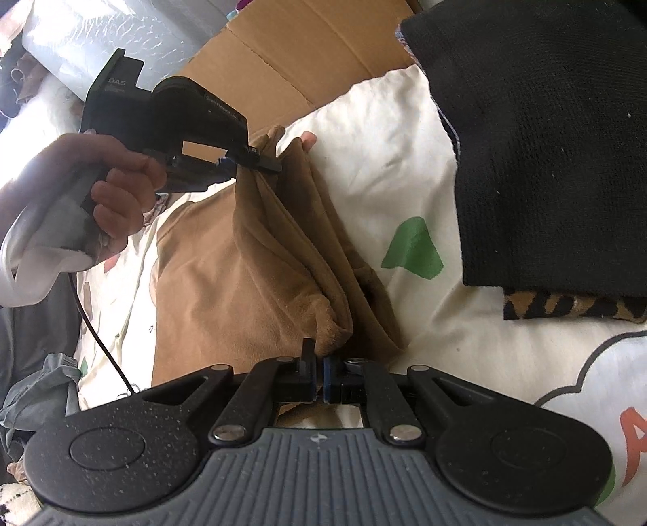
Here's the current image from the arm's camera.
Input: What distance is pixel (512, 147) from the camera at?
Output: 10.3 cm
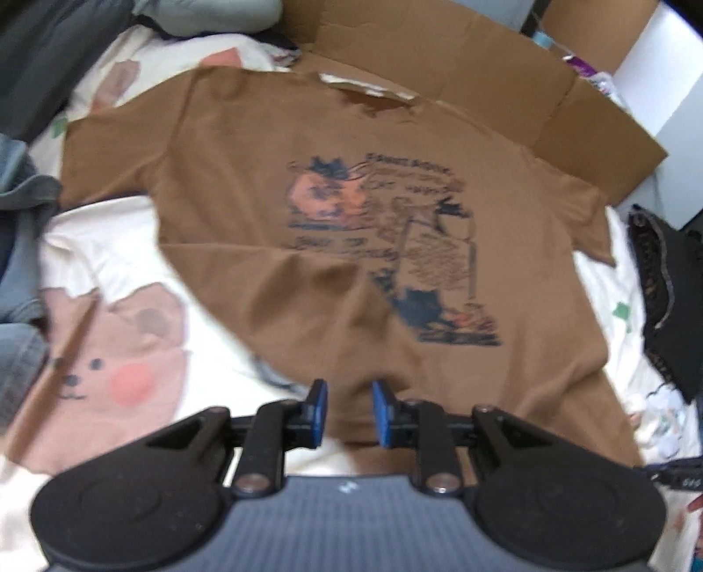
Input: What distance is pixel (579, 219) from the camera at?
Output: 43.0 cm
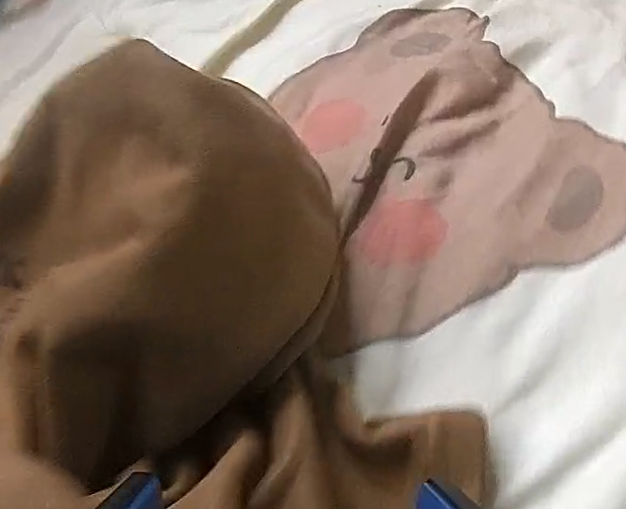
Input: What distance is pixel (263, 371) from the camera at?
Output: 22.9 cm
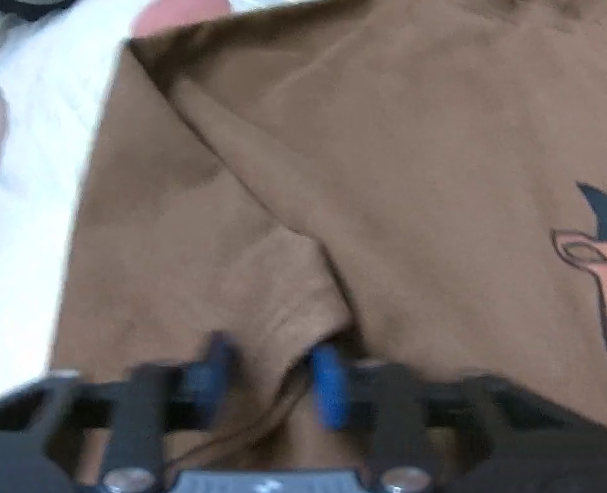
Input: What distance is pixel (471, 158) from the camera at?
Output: 18.7 cm
